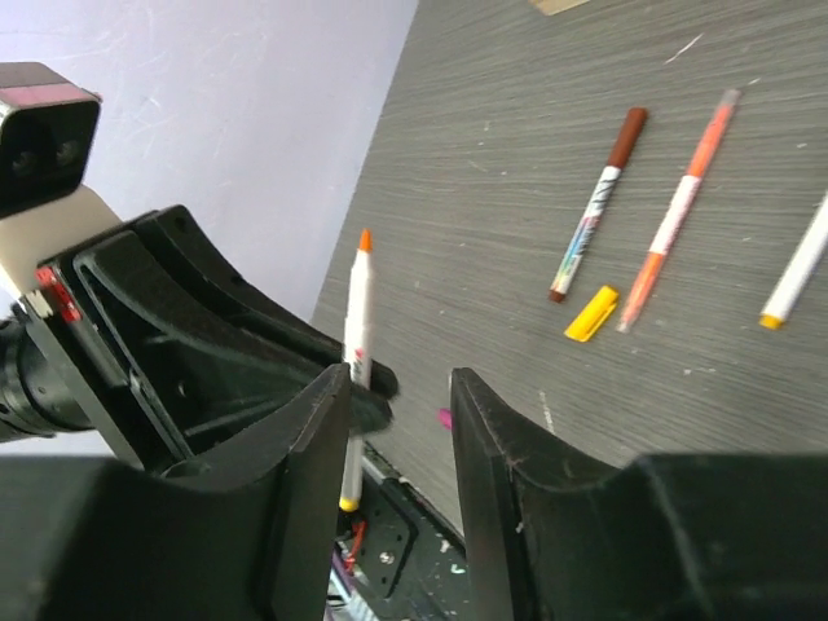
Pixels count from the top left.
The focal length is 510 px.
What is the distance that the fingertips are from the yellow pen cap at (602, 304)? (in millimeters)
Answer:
Roughly 219 mm
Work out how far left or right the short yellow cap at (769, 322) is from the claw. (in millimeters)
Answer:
Right: 181 mm
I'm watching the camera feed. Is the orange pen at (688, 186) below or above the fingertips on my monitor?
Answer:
Above
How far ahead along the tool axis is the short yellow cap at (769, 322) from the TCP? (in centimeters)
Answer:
Roughly 7.5 cm
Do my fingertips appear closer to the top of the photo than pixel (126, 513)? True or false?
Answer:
True
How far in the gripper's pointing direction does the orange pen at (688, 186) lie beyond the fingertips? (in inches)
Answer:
Roughly 6.6 in
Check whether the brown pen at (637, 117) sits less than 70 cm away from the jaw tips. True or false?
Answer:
True
